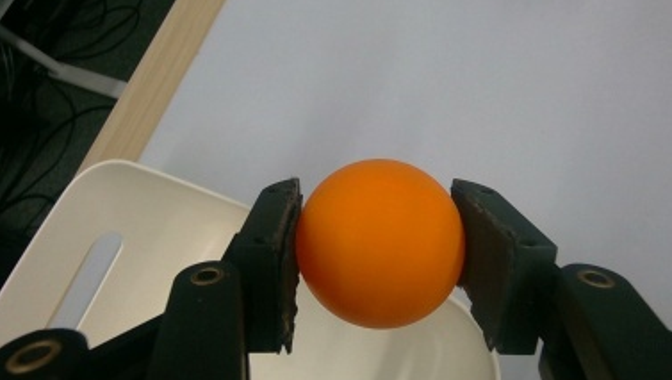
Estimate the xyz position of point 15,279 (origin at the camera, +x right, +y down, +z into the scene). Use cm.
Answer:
(-18.9, 5.2, 22.9)

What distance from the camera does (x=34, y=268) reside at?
0.238 metres

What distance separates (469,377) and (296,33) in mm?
365

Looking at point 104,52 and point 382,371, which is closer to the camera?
point 382,371

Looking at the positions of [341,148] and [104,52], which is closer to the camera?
[341,148]

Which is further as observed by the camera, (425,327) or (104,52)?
(104,52)

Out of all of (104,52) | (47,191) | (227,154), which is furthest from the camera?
(104,52)

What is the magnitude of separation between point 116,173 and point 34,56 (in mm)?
1589

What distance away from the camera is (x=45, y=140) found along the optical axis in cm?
144.5

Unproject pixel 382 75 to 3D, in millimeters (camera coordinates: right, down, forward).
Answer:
(45, -112, 376)

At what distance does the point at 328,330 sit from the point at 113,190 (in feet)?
0.630

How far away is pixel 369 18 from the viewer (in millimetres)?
400

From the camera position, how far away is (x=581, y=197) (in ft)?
0.983

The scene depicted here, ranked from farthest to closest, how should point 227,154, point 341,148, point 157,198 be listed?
point 227,154, point 341,148, point 157,198

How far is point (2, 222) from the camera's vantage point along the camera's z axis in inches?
54.42

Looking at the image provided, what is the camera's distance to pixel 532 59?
34.3cm

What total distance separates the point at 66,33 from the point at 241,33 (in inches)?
63.82

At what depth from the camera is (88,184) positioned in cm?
24.4

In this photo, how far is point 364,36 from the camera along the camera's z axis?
396 millimetres

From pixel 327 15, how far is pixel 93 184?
290mm

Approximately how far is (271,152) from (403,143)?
129 millimetres

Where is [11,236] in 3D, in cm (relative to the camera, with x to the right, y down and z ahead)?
(-112.8, 16.1, 135.5)

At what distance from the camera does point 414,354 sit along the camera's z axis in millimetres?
296
